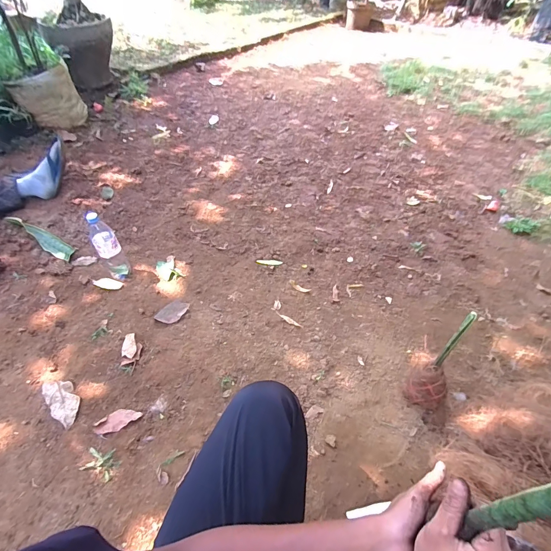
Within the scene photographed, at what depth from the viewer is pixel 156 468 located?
2.163 ft

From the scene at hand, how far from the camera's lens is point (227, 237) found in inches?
49.88

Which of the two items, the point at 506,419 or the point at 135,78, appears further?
the point at 135,78

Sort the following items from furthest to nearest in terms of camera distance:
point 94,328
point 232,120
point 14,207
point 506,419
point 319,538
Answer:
point 232,120 → point 14,207 → point 94,328 → point 506,419 → point 319,538

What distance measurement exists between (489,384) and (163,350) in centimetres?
83.7

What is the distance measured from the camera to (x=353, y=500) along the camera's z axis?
0.65m

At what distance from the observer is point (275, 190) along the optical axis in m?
1.51

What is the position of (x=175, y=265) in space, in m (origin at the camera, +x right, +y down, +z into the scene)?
(-0.347, -0.028, 1.138)

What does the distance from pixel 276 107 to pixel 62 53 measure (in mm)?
1104

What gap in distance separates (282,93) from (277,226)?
4.291 ft

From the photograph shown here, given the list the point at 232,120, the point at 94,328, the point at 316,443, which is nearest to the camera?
the point at 316,443

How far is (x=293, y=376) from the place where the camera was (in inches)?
33.86

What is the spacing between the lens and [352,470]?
69.2cm

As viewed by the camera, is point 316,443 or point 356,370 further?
point 356,370

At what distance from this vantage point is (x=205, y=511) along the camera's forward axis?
410 millimetres

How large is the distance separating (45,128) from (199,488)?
6.293 feet

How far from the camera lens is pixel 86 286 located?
105.3 centimetres

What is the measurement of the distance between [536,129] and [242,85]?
1643 millimetres

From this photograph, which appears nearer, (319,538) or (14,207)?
(319,538)

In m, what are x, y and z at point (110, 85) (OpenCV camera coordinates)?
(-1.025, -1.148, 2.129)

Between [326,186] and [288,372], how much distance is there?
95.7cm

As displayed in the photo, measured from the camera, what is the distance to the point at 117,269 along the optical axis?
108.9 cm

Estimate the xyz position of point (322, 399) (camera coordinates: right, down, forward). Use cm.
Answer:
(11.4, 30.9, 80.3)
